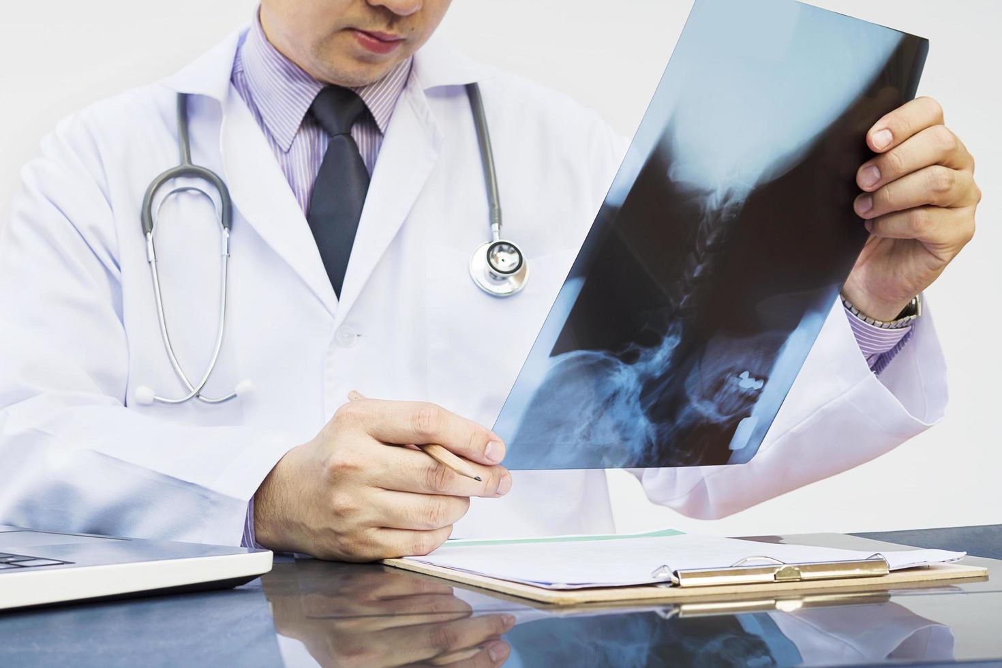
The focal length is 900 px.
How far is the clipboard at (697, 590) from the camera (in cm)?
47.9
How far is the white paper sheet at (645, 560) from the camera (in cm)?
56.5
